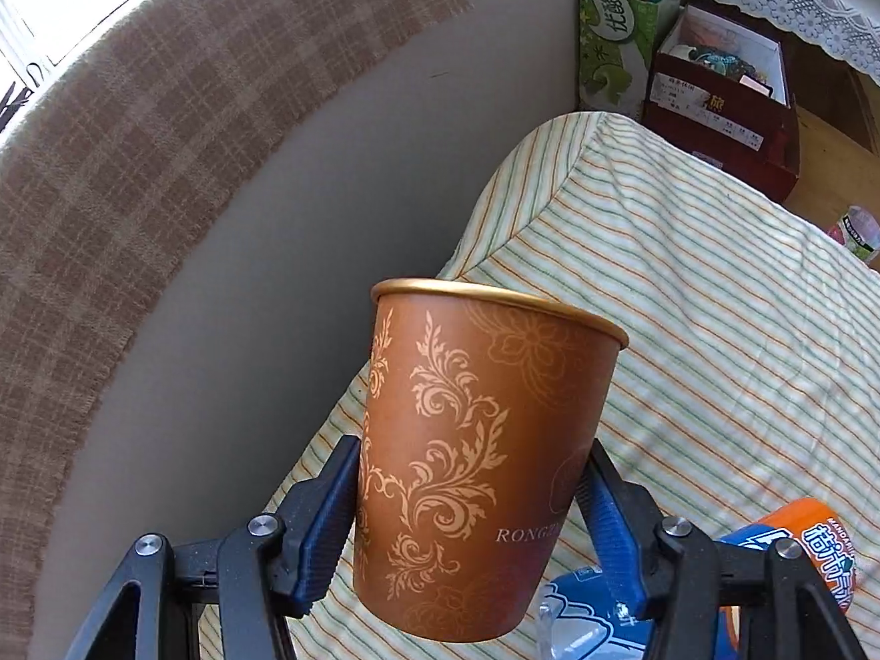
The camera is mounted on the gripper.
In camera coordinates, the brown paper cup seen at x=477, y=452 has a depth of 79 millimeters.
The Euclidean distance from the striped cloth seen at x=696, y=334 to the brown paper cup seen at x=477, y=452 measures 160 millimeters.
The physical width of the brown paper cup seen at x=477, y=452 comes out to 51 millimeters.
From the viewpoint of this photo, the striped cloth seen at x=696, y=334 is 187 millimeters away.
